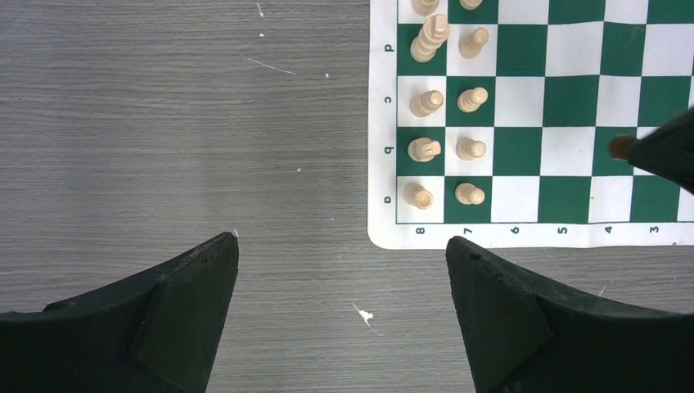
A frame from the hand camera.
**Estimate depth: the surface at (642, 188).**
27.1 centimeters.

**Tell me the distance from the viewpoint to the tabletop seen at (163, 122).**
It's about 26.4 centimeters away.

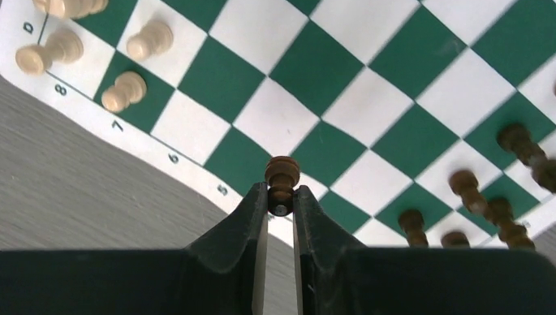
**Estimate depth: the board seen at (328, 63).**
18.1 centimeters.

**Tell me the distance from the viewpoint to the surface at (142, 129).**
It's about 21.2 centimeters away.

